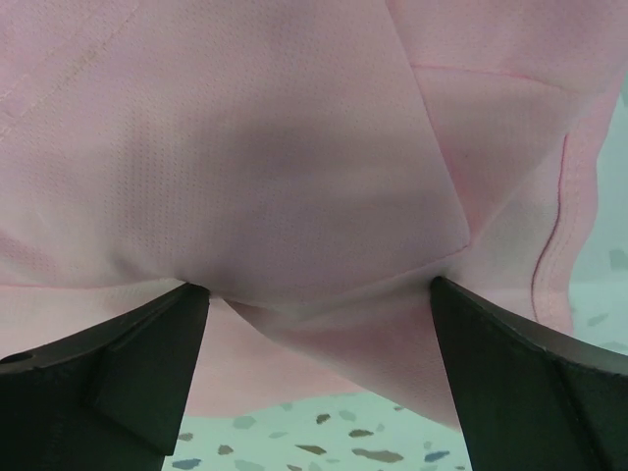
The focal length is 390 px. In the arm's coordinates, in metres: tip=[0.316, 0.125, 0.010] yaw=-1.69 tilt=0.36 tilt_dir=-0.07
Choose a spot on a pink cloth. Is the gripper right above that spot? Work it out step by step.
Pink cloth: at (304, 159)
Going straight down, the gripper lands at: (318, 287)
Error right in the picture ~ -0.004 m
Error up in the picture ~ 0.052 m
Picture right, in the arm's axes = (cos(yaw), sin(yaw)) = (cos(-1.69), sin(-1.69)) = (-0.119, -0.993)
Picture up, in the arm's axes = (-sin(yaw), cos(yaw)) = (0.993, -0.119)
Move = error right * picture right + error up * picture up = -0.004 * (-0.119, -0.993) + 0.052 * (0.993, -0.119) = (0.052, -0.002) m
New position = tip + move = (0.316, 0.125) + (0.052, -0.002) = (0.368, 0.123) m
Distance to move = sqrt(0.052**2 + (-0.002)**2) = 0.052 m
Lined up (within 0.02 m)? 0.052 >= 0.02, so no
